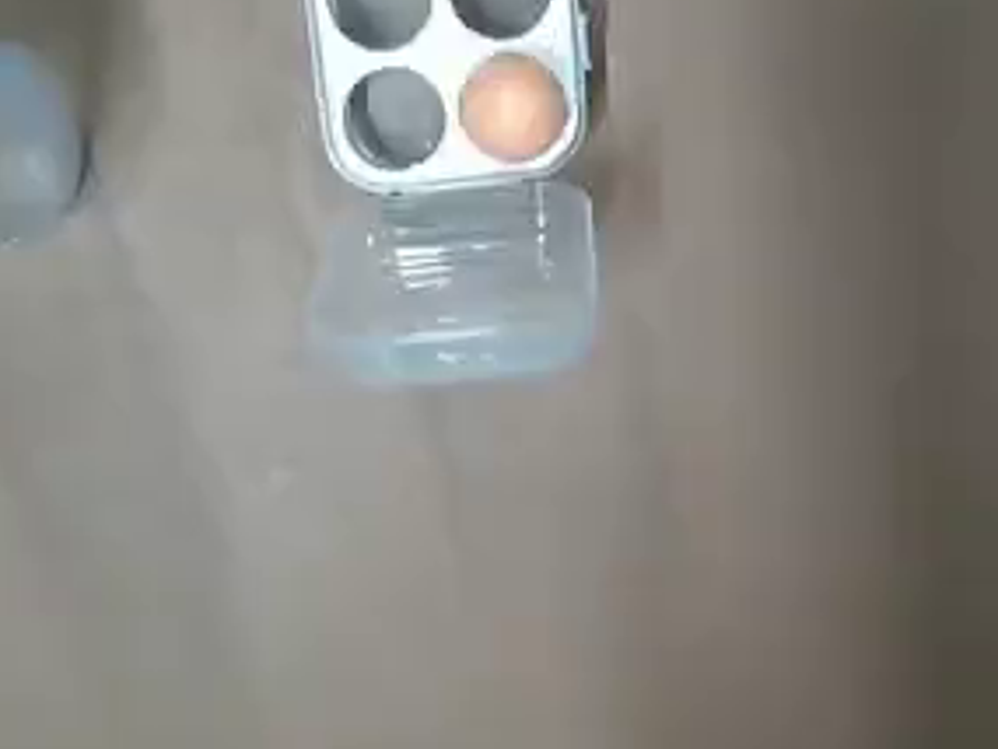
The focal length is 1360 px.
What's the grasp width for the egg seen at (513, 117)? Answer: Roughly 39 mm.
